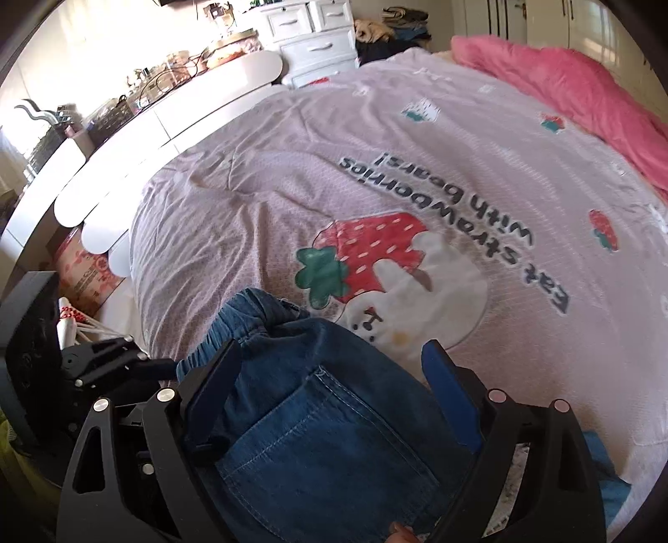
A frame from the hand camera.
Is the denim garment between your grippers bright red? No, the denim garment between your grippers is blue, not red.
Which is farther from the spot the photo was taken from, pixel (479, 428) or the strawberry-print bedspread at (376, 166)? The strawberry-print bedspread at (376, 166).
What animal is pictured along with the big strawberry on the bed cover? A white rabbit is pictured with the big strawberry.
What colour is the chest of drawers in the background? The chest of drawers is white.
